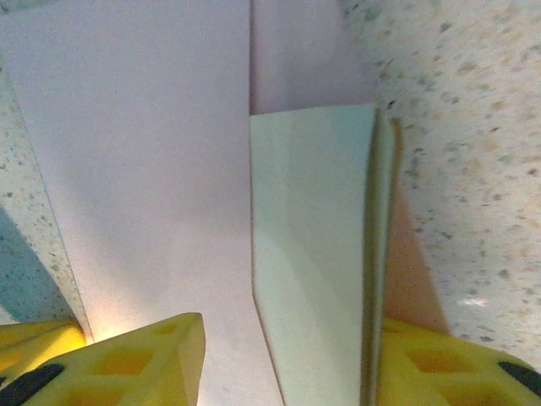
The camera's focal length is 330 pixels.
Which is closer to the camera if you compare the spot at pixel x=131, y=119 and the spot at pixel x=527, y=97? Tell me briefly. The spot at pixel x=527, y=97, by the look of it.
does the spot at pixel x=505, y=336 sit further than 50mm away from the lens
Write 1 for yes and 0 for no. 1
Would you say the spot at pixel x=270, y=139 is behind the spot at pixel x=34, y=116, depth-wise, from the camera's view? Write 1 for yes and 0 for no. 0
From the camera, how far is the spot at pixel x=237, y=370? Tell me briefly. Approximately 144mm.
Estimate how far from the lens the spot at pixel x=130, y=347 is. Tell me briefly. Its depth is about 71mm.
